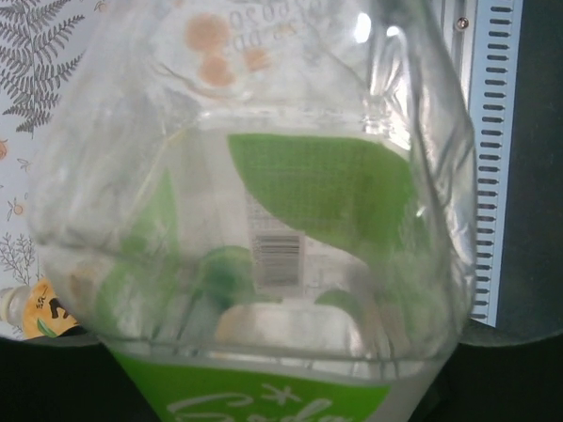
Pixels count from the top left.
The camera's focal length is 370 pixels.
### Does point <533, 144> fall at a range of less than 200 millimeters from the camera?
nope

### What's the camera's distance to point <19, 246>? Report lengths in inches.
13

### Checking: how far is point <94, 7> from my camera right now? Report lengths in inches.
13

